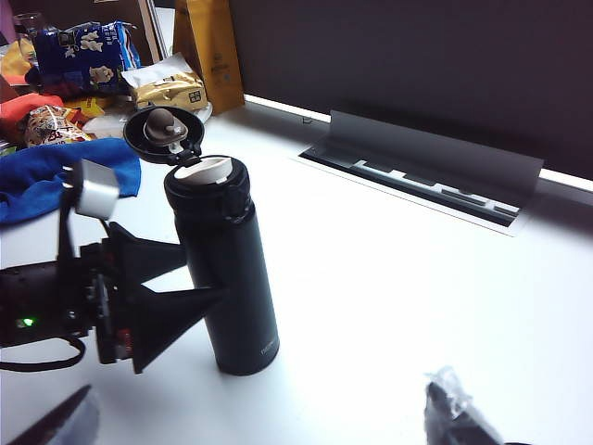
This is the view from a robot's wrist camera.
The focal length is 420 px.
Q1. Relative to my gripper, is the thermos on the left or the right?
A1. For the thermos, it's left.

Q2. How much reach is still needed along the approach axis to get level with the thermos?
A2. About 19.6 cm.

